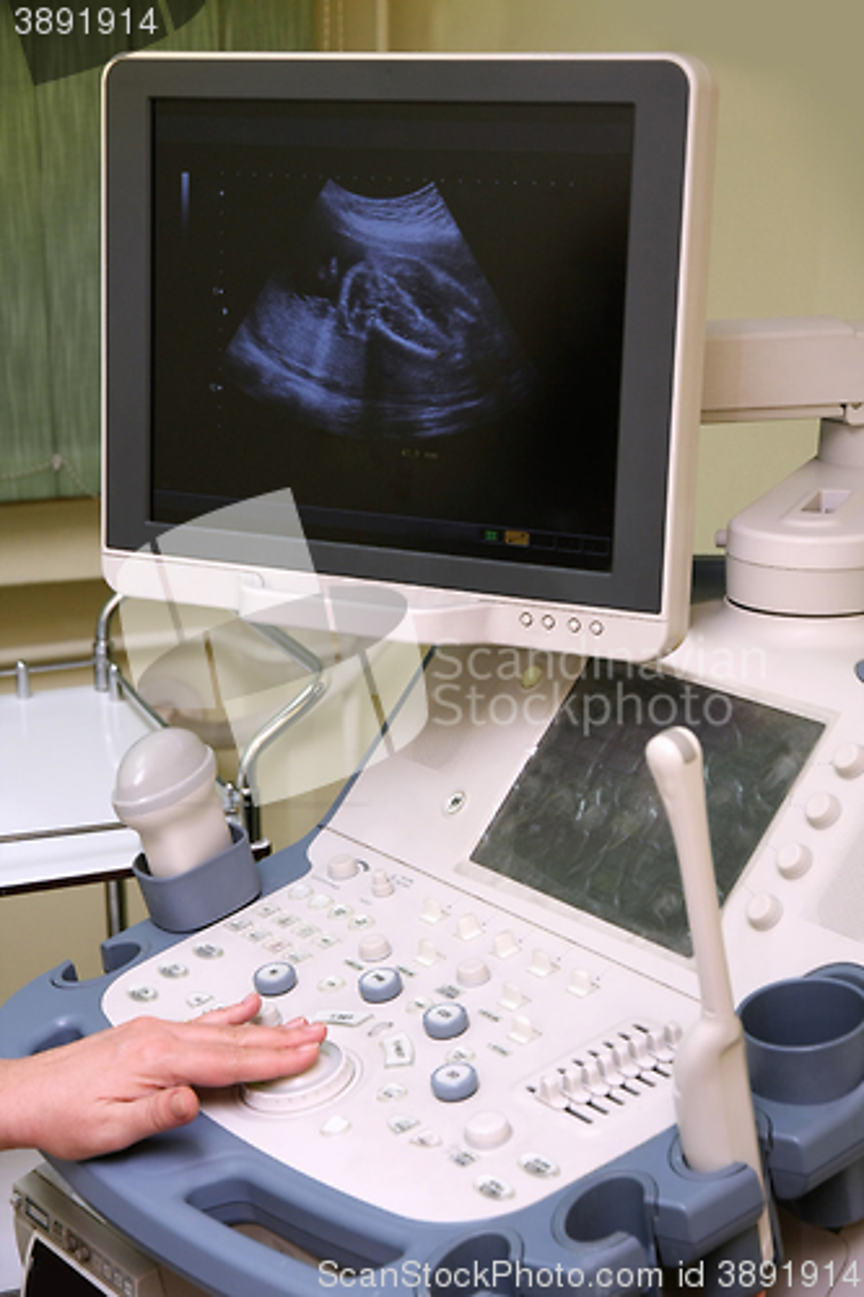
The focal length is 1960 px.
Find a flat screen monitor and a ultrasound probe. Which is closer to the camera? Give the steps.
Flat screen monitor: pixel (406, 335), depth ≈ 126.9 cm
Ultrasound probe: pixel (714, 1023), depth ≈ 103.9 cm
Compare the depths: 103.9 < 126.9
Closer: ultrasound probe
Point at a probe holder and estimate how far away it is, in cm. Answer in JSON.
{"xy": [201, 888], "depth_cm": 132.2}
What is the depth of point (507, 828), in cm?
132.9
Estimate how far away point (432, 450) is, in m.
1.281
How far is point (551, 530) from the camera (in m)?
1.259
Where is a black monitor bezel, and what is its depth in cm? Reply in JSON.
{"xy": [432, 86], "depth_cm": 121.7}
